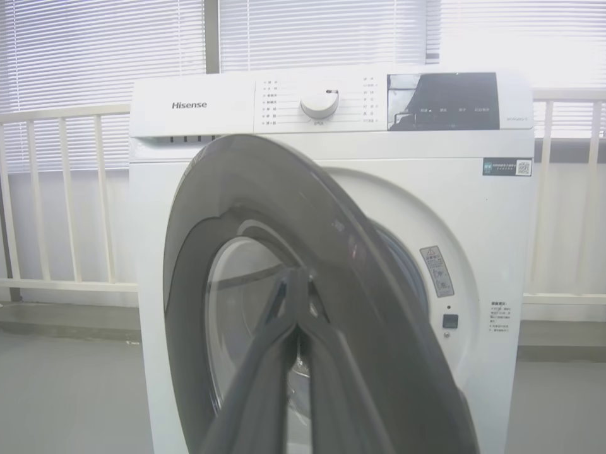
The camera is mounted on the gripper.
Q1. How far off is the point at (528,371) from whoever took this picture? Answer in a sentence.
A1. It's roughly 111.2 cm from the lens.

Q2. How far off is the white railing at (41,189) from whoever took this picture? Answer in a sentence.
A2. It's roughly 154.0 cm from the lens.

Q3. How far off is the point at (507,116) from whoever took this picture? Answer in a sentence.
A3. It's roughly 41.9 cm from the lens.

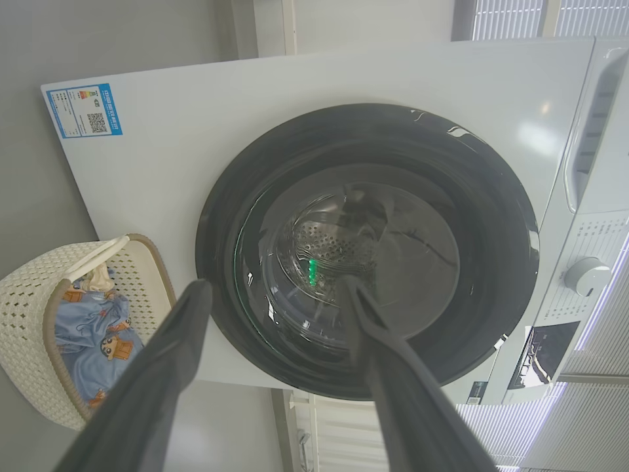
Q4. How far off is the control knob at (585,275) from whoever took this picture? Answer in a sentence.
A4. It's roughly 47.5 cm from the lens.

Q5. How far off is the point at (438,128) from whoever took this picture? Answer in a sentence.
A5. It's roughly 38.8 cm from the lens.

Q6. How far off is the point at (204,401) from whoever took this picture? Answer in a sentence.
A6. It's roughly 100.3 cm from the lens.

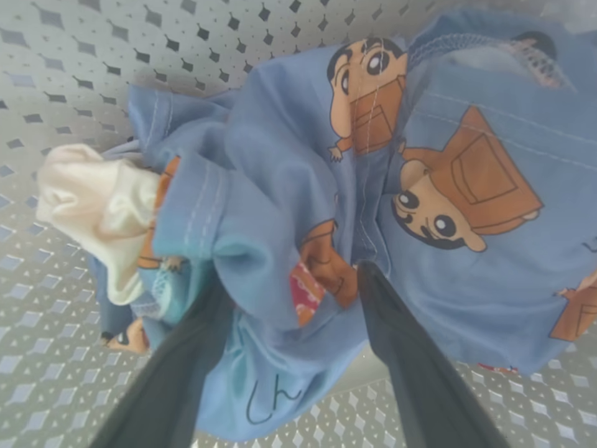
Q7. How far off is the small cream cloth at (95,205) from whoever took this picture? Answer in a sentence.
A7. It's roughly 11.2 cm from the lens.

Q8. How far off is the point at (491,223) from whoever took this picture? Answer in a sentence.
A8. It's roughly 9.9 cm from the lens.

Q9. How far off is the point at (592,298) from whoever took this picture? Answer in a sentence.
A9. It's roughly 11.9 cm from the lens.

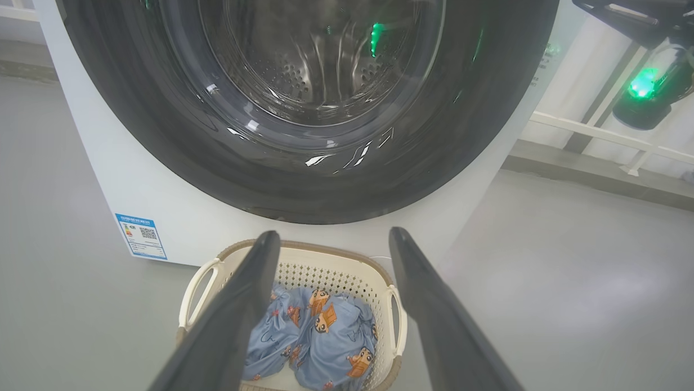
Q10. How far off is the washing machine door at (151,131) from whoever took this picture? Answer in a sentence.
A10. It's roughly 33.7 cm from the lens.

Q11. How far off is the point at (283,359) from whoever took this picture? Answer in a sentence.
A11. It's roughly 41.6 cm from the lens.

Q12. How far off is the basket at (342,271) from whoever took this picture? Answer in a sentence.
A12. It's roughly 50.5 cm from the lens.

